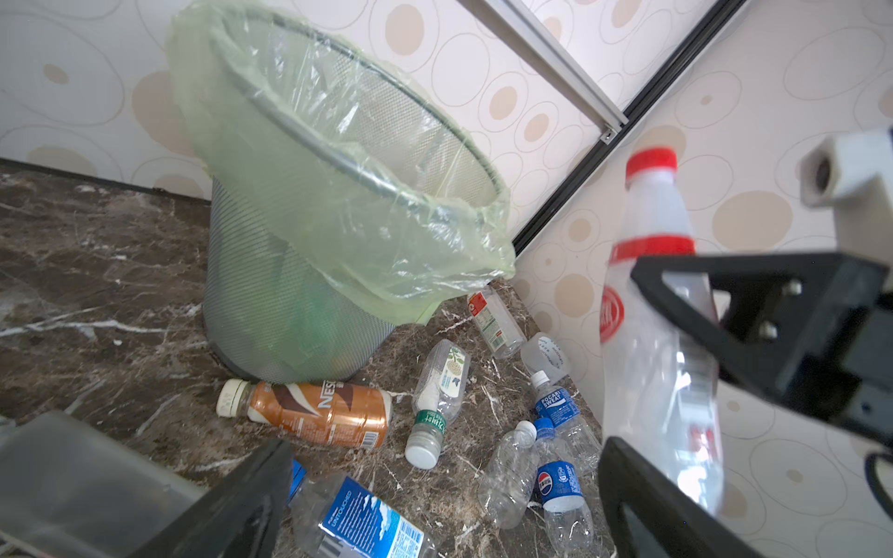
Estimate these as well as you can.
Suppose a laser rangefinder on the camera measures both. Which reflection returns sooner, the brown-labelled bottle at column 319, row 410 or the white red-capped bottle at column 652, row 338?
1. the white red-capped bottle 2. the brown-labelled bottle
1
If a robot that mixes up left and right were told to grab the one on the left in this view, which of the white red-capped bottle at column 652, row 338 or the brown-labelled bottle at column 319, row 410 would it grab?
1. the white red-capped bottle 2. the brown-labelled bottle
1
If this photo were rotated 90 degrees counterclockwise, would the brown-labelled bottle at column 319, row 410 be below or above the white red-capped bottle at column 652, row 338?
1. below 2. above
1
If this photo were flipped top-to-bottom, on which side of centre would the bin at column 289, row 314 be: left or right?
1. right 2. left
2
